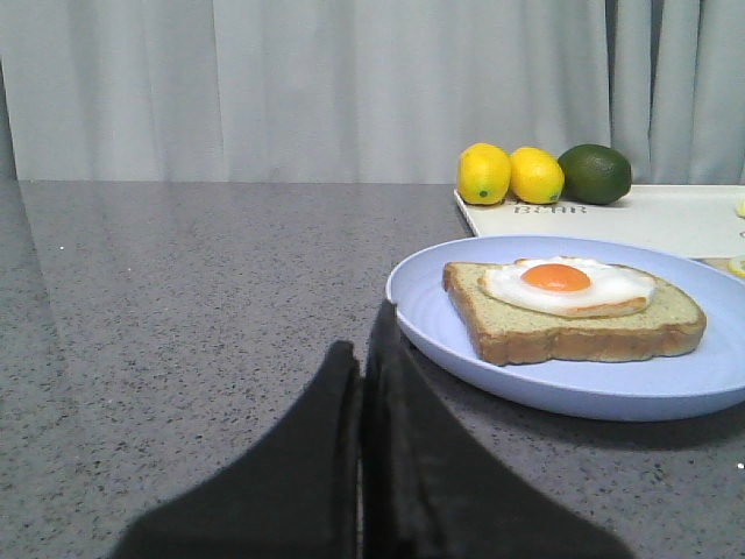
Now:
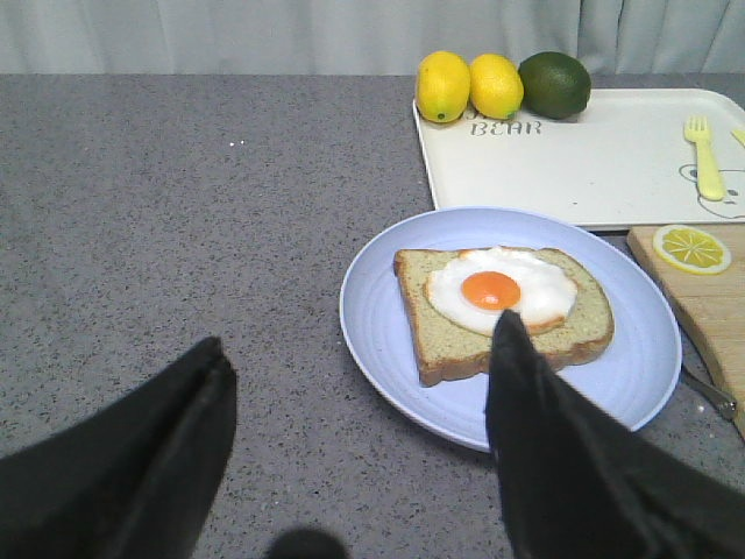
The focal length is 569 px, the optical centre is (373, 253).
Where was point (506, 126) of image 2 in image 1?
[550, 209]
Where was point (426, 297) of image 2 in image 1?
[483, 291]
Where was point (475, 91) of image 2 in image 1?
[515, 179]
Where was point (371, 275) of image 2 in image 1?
[419, 285]
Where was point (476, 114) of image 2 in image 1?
[518, 201]
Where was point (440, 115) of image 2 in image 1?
[482, 193]
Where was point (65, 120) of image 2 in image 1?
[122, 204]
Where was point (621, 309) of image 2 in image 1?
[709, 314]
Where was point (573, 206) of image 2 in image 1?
hidden
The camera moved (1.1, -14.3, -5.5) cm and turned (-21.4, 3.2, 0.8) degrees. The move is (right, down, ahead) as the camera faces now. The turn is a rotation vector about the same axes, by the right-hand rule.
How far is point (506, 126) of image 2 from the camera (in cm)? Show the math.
In image 1: (550, 209)
Lens distortion: small
With the camera's turn undone = (550, 209) rotated by (21.4, -3.2, -0.8) degrees = (530, -22)
Parallax in y = -22 - 126 = -148 px
Pixels from centre = -22 - 253 = -275 px
Depth = (focal length * move down - pixels from centre * move ahead) / parallax = (569 * (-14.3) - (-275) * (-5.5)) / (-148) = (-8136.7 - 1512.5) / (-148) = -9649.2 / (-148) = 65.2 cm
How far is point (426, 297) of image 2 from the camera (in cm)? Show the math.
In image 1: (483, 291)
Lens distortion: small
With the camera's turn undone = (483, 291) rotated by (21.4, -3.2, -0.8) degrees = (453, 72)
Parallax in y = 72 - 297 = -225 px
Pixels from centre = 72 - 253 = -181 px
Depth = (focal length * move down - pixels from centre * move ahead) / parallax = (569 * (-14.3) - (-181) * (-5.5)) / (-225) = (-8136.7 - 995.5) / (-225) = -9132.2 / (-225) = 40.6 cm
